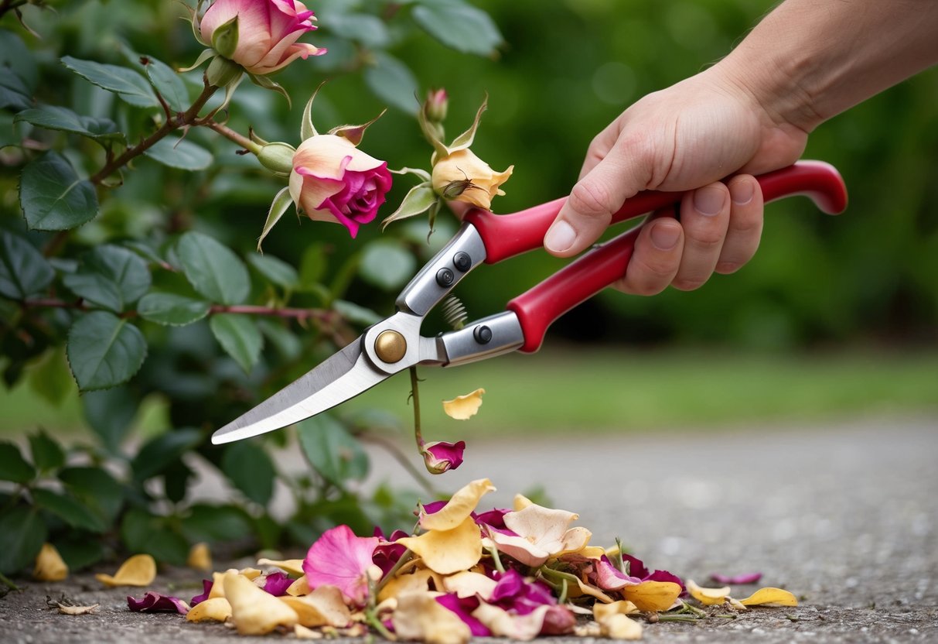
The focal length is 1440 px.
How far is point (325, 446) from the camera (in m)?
0.646
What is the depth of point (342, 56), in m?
0.724
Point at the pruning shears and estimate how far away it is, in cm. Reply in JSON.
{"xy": [493, 330], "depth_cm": 57.2}
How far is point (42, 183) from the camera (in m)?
0.558
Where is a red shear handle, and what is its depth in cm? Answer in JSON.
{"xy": [543, 214], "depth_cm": 59.4}
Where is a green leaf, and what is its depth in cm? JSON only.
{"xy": [71, 123], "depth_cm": 55.3}
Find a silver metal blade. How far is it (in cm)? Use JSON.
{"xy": [308, 394], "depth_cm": 54.6}
